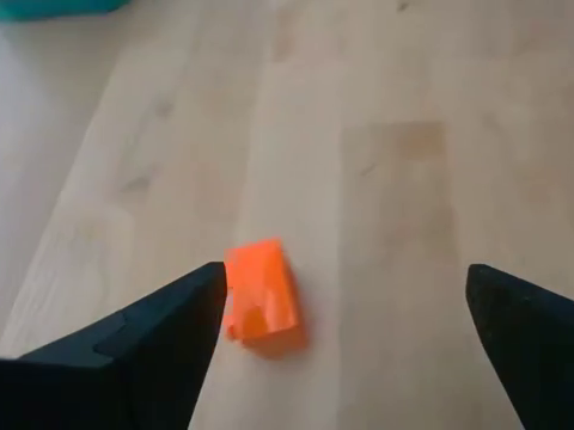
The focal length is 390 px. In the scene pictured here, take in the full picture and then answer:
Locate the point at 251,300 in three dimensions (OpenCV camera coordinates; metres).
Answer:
(-0.011, 0.028, 0.126)

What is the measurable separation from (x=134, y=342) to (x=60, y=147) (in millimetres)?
193

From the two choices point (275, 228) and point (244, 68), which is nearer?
point (275, 228)

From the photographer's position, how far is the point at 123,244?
0.182 meters

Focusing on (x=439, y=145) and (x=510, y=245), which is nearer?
(x=510, y=245)

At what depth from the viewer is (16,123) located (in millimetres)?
237

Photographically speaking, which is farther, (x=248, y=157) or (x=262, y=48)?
(x=262, y=48)

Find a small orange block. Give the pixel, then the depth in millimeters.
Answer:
(260, 293), 127 millimeters

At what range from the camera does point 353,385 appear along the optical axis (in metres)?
0.135

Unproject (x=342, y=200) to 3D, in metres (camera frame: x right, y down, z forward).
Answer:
(0.025, -0.007, 0.173)

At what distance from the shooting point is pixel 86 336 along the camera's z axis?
0.068 meters

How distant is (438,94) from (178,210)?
0.463ft

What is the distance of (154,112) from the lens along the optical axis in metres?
0.222

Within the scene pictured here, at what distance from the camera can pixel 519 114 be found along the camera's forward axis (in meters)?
0.179

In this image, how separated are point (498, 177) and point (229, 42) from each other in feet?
0.576

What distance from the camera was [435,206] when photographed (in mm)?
163

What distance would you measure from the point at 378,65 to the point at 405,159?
0.066 m

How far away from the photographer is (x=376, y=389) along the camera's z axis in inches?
5.21
